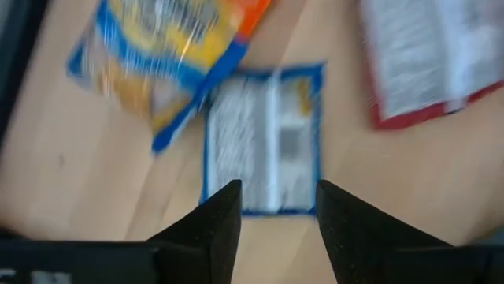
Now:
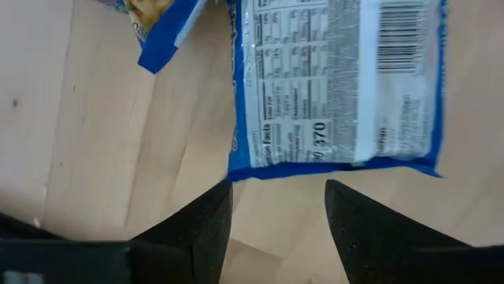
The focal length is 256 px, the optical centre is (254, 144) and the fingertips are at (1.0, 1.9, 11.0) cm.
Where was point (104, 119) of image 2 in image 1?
[118, 176]
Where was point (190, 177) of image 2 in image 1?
[173, 213]
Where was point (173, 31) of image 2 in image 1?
[170, 135]
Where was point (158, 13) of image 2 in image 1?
[163, 124]
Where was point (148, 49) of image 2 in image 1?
[155, 143]
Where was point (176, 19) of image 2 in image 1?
[172, 127]
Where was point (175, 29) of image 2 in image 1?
[171, 133]
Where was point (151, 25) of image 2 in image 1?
[158, 130]
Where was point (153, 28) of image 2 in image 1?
[159, 132]
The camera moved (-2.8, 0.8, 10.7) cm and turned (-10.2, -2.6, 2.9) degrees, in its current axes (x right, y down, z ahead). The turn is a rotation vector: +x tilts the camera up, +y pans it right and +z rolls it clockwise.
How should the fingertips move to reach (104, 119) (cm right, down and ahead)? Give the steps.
In image 1: (118, 176)
Lens distortion: small
Without the rotation = (118, 176) rotated by (10.2, 2.6, -2.9) degrees = (134, 136)
Parallax in x = 134 − 104 = 30 px
Pixels from centre = 134 − 254 = -120 px
Depth = (focal length × move right − pixels from centre × move ahead) ÷ parallax = (256 × (-2.8) − (-120) × 10.7) ÷ 30 = (-716.8 − (-1284)) ÷ 30 = 567.2 ÷ 30 = 18.9 cm
Right of the camera = (x − centre x) × depth ÷ focal length = (104 − 254) × 18.9 ÷ 256 = -11.1 cm
Down from the camera = (y − centre y) × depth ÷ focal length = (119 − 144) × 18.9 ÷ 256 = -1.8 cm
From the fingertips = (right, down, depth) − fingertips = (-11.1, -1.8, 18.9) − (1.0, 1.9, 11.0) = (-12.1, -3.7, 7.9) cm
If I closed now, would that point be between the fingertips? no
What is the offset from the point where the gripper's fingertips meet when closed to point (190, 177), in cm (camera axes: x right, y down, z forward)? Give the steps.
In image 1: (173, 213)
Lens distortion: small
Without the rotation = (173, 213) rotated by (10.2, 2.6, -2.9) degrees = (190, 169)
Parallax in y = 169 − 177 = -8 px, too small to triangulate
Depth ≈ 18.4 cm
Right of the camera = (x − centre x) × depth ÷ focal length = (190 − 254) × 18.4 ÷ 256 = -4.6 cm
Down from the camera = (y − centre y) × depth ÷ focal length = (177 − 144) × 18.4 ÷ 256 = 2.4 cm
From the fingertips = (right, down, depth) − fingertips = (-4.6, 2.4, 18.4) − (1.0, 1.9, 11.0) = (-5.6, 0.5, 7.4) cm
If I closed now, would that point be between the fingertips? no
